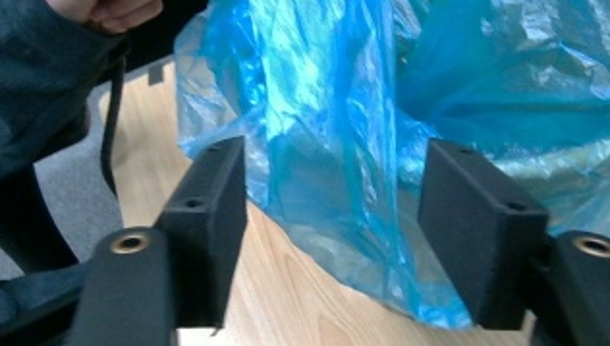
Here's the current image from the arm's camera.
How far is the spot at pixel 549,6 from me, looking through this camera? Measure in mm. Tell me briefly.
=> Along the camera's viewing axis, the spot at pixel 549,6 is 162 mm out.
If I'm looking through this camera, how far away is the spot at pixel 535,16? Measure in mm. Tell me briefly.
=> The spot at pixel 535,16 is at a depth of 161 mm.
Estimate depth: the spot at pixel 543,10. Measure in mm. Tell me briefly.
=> From the lens, the spot at pixel 543,10 is about 161 mm away.
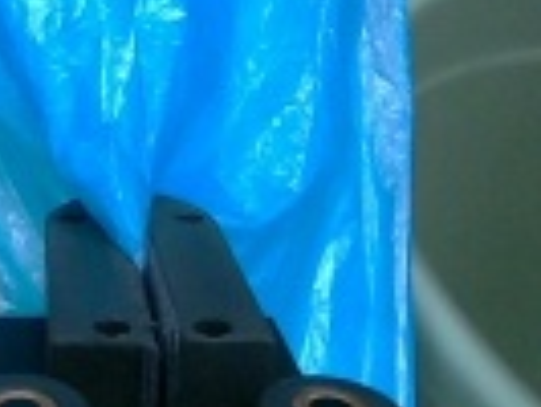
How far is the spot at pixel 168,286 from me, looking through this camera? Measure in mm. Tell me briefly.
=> Along the camera's viewing axis, the spot at pixel 168,286 is 91 mm out.
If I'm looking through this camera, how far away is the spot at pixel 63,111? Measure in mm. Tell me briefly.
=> The spot at pixel 63,111 is at a depth of 114 mm.
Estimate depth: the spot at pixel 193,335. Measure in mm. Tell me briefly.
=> From the lens, the spot at pixel 193,335 is about 82 mm away.
